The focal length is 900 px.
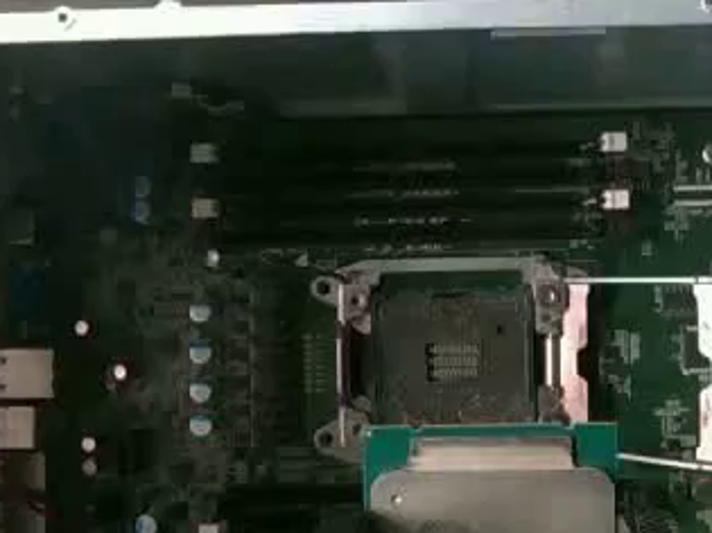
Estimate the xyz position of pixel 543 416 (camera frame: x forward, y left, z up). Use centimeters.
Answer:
(32.2, -6.8, -5.4)

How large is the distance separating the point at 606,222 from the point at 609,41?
0.320ft

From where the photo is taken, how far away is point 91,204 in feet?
1.140

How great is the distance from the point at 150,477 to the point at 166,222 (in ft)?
0.309

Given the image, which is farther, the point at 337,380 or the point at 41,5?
the point at 337,380

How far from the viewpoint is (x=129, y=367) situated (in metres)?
0.343

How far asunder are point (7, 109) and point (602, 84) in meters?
0.187

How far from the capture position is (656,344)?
0.323m

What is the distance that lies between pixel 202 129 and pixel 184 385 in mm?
95

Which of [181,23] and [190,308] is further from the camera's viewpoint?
[190,308]

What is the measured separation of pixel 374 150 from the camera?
33.5 cm

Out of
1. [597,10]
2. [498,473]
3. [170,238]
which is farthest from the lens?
[170,238]

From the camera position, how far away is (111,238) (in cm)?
34.6

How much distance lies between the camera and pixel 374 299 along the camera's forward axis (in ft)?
1.091

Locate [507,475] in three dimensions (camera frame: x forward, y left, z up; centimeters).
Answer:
(15.8, -2.7, -3.6)

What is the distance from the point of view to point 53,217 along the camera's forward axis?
1.145ft

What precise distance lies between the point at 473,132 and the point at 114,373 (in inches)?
6.26

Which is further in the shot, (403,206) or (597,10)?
(403,206)

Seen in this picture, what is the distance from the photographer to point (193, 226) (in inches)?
13.19

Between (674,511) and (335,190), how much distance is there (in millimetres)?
170

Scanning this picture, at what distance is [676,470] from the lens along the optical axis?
12.68 inches

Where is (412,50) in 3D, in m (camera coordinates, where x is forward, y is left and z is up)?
(0.249, -0.016, 0.061)

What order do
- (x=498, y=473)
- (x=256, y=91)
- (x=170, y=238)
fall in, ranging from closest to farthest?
(x=498, y=473)
(x=256, y=91)
(x=170, y=238)
